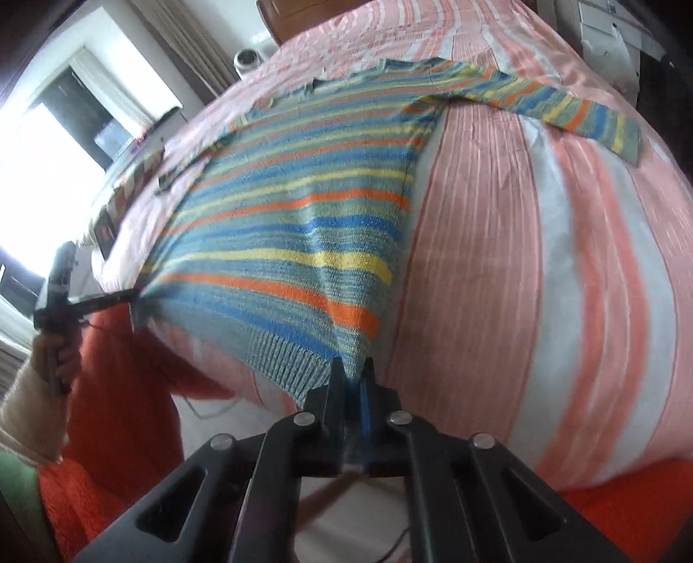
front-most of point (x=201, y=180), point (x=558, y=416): point (x=558, y=416)
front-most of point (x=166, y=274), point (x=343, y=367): point (x=343, y=367)
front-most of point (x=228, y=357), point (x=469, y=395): point (x=469, y=395)
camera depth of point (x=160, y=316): 22.8 cm
